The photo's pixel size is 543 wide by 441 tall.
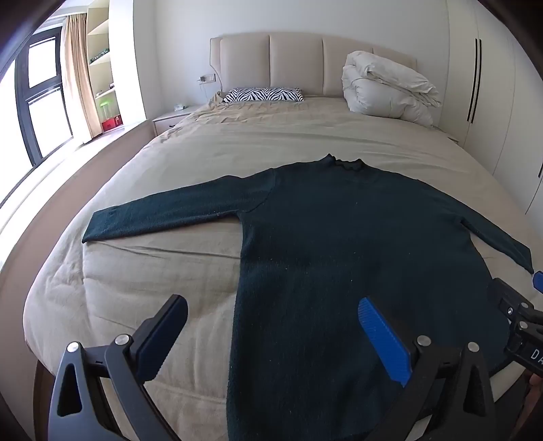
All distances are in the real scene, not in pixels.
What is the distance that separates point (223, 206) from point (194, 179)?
15.2 cm

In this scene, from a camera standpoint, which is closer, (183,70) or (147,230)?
(147,230)

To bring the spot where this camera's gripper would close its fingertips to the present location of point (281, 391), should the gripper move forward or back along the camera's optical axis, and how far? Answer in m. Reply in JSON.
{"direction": "forward", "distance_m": 0.043}

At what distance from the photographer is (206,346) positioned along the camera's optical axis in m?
0.208

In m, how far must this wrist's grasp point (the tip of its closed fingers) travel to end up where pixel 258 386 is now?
0.135

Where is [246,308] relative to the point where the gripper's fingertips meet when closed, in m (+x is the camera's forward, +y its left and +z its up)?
(0.111, 0.032, -0.056)

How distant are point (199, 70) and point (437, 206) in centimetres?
215.4

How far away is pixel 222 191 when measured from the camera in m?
0.419

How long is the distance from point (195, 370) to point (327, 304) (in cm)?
18.0

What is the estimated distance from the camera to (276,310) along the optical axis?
0.243m

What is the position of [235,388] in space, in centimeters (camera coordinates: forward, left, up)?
(17.4, 4.0, -16.3)

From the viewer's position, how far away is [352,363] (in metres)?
0.192

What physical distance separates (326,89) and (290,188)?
5.162 feet

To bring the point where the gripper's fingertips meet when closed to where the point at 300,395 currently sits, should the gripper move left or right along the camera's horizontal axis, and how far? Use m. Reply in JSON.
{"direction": "right", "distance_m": 0.030}

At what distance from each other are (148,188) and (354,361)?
0.549m

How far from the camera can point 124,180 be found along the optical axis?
498 mm

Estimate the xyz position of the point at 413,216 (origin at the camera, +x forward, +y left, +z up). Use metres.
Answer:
(0.365, -0.296, 0.038)

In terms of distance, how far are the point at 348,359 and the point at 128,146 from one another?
6.197 feet

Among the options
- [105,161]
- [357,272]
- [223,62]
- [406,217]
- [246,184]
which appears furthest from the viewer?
[223,62]

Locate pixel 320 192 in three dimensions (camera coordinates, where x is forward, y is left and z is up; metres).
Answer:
(0.418, -0.099, 0.088)

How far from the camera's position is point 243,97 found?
1.312 metres

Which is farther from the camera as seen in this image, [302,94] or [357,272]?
[302,94]

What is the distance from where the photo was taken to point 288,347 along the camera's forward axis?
21.0cm

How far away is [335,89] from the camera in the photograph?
1.400m

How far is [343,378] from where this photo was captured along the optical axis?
0.180 m

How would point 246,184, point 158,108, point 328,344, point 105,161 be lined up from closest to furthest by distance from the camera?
point 328,344 → point 246,184 → point 105,161 → point 158,108
